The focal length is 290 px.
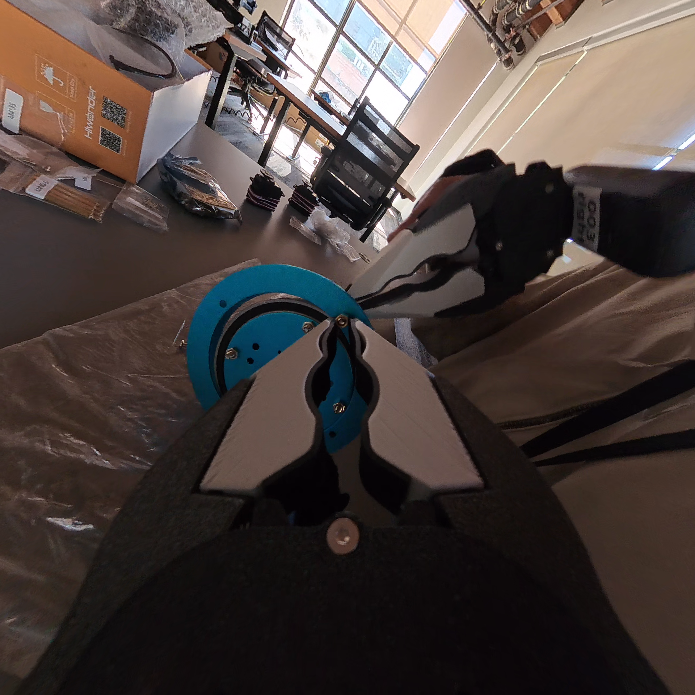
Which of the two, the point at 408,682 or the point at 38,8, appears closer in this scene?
the point at 408,682

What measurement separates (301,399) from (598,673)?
7.2 centimetres

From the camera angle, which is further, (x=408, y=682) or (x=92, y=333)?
(x=92, y=333)

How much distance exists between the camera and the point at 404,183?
2229 mm

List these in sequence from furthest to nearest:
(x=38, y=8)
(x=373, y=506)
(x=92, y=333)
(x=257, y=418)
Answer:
1. (x=38, y=8)
2. (x=373, y=506)
3. (x=92, y=333)
4. (x=257, y=418)

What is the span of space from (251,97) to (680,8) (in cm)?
423.5

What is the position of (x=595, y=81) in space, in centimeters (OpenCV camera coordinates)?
(235.9, -252.1, 276.9)

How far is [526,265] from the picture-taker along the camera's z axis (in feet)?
0.668

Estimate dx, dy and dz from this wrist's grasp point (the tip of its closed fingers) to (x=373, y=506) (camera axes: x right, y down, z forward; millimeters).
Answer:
(20, 139, 76)

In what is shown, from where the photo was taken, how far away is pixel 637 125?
7.153ft

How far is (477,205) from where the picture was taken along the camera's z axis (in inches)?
7.18

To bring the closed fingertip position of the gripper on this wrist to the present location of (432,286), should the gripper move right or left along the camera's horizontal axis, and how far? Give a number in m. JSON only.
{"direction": "right", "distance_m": 0.059}

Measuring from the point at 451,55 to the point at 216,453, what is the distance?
6661 mm

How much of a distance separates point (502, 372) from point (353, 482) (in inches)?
7.40

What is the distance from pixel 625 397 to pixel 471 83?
21.390 ft

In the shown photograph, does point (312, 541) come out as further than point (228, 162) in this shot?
No

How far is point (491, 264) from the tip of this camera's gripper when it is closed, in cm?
12.2

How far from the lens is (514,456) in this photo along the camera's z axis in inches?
2.77

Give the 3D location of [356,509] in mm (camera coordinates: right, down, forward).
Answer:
(7, 121, 218)

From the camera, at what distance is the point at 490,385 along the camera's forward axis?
298 millimetres

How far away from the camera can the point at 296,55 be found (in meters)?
4.722

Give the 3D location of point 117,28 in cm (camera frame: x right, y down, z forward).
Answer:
(-26.9, -37.4, 34.2)

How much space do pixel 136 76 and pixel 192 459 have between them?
0.499m

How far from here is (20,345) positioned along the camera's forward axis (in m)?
0.158

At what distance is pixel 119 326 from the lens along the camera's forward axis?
7.79 inches

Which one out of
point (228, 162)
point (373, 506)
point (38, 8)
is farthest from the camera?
point (228, 162)

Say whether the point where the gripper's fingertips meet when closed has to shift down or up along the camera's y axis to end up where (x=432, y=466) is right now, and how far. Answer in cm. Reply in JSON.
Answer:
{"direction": "down", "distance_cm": 4.2}
